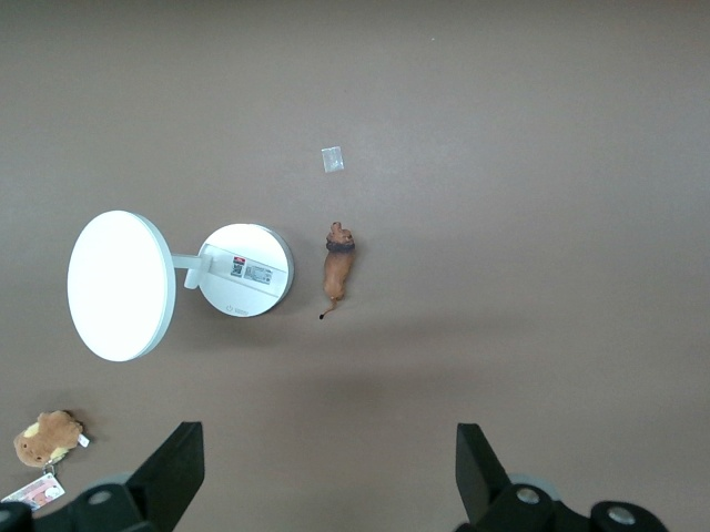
What is the direct line distance between the brown tagged plush at 47,438 and pixel 690,468? In cm, please. Roughly is fine. Leave out the unit.

85

How far is pixel 100,134 from pixel 17,184? In cm, please. Roughly is fine. Leave out the unit.

13

Measure the straight-line distance from pixel 194,233 to pixel 440,120. In cm, please. Roughly is fine. Leave out the unit.

35

